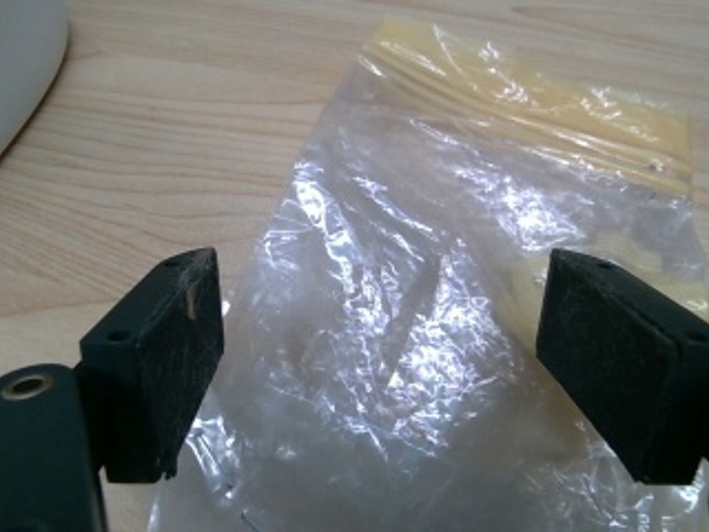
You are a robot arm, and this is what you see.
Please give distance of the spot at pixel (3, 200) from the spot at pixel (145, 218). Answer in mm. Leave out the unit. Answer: 48
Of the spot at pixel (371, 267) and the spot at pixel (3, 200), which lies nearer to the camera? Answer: spot at pixel (371, 267)
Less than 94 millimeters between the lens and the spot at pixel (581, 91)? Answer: No
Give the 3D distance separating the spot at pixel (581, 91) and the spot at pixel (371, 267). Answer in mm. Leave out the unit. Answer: 109
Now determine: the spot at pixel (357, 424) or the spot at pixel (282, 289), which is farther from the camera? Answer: spot at pixel (282, 289)
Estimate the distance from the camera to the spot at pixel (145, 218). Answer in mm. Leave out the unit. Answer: 146
